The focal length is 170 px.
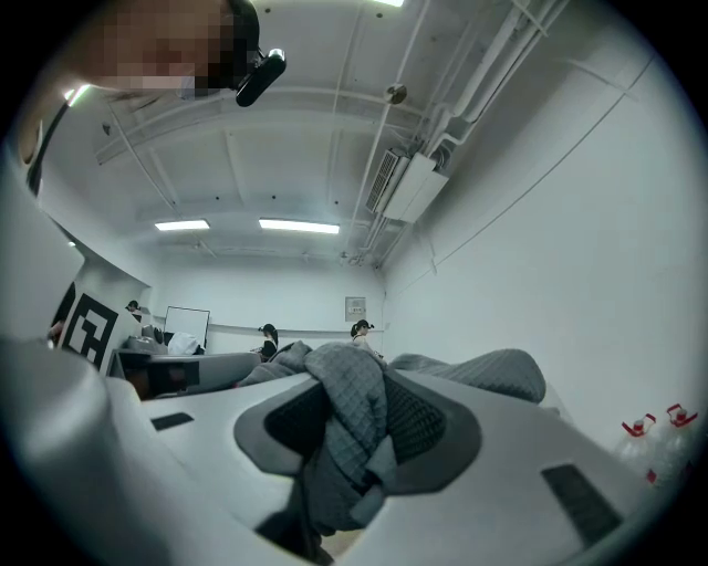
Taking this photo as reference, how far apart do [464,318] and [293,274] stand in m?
3.303

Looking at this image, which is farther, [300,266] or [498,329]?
[300,266]

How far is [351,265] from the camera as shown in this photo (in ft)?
13.181

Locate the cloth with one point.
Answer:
(347, 409)

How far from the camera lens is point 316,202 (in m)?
2.690

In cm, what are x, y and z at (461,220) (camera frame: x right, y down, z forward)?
(124.0, -78.6, 172.1)

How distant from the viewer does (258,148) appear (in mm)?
1707

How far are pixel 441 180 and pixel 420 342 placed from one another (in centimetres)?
222.7

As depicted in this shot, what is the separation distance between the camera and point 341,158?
2.008 m

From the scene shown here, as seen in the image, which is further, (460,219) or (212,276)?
(212,276)

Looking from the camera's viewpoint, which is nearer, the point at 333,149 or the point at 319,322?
the point at 333,149

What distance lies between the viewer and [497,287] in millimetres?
1259

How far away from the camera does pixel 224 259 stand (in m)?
3.265

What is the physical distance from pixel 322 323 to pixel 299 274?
120.4 centimetres

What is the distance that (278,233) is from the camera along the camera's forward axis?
10.386 ft

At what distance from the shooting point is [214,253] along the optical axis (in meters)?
3.119

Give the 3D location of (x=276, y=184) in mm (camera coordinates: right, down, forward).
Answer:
(-1299, -1636, 2260)

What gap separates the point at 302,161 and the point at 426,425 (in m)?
2.803
